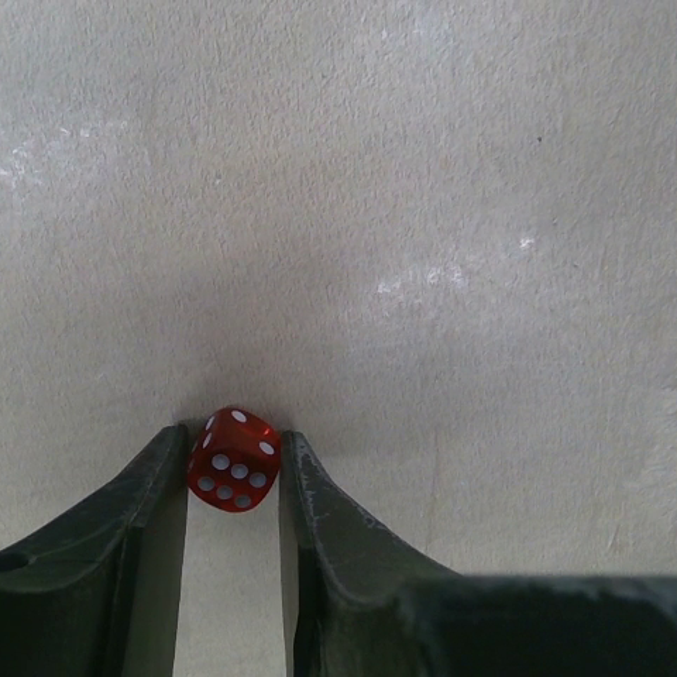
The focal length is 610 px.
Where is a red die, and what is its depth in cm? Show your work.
Pixel: (234, 454)
Opposite edges: (213, 505), (256, 418)
Size in the image = sqrt((256 - 213)^2 + (505 - 418)^2) = 97 px
True size: about 2.3 cm
Distance = focal length * true size / size in the image = 610 * 2.3 / 97 = 14.5 cm
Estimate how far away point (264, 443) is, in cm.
14.3
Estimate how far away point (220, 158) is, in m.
0.125
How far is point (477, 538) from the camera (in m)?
0.164
